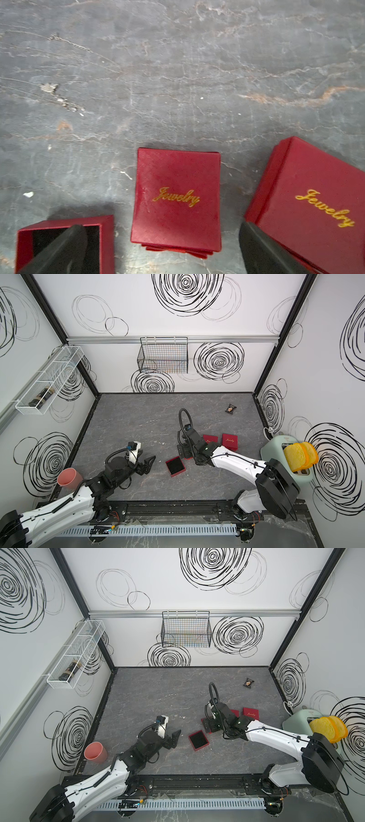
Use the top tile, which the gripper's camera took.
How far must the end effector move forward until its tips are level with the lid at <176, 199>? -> About 5.5 cm
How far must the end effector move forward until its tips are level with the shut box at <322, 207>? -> About 3.5 cm
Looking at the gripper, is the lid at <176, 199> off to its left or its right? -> Right
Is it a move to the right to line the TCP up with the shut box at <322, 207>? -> Yes
